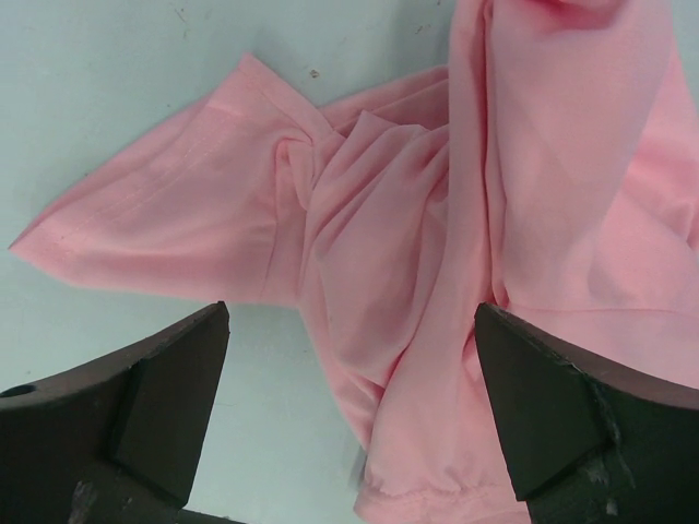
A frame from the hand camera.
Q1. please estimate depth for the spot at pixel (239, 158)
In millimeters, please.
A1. 202

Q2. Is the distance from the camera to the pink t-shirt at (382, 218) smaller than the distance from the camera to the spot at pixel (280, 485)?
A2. Yes

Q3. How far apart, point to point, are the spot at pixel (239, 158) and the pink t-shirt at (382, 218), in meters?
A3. 0.077

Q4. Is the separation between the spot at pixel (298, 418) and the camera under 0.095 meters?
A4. No

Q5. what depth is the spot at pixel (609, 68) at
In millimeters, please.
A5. 135

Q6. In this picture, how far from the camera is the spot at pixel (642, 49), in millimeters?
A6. 132

